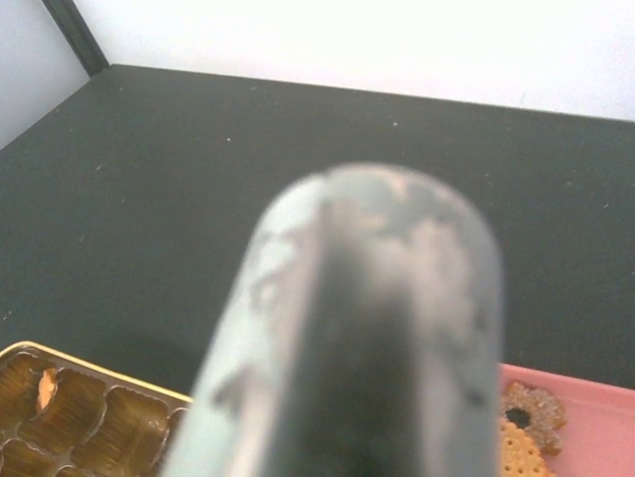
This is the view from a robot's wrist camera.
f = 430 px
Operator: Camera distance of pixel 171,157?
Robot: Roughly 17.9 inches.
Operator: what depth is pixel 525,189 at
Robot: Roughly 13.2 inches.
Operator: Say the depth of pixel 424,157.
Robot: Roughly 14.9 inches.
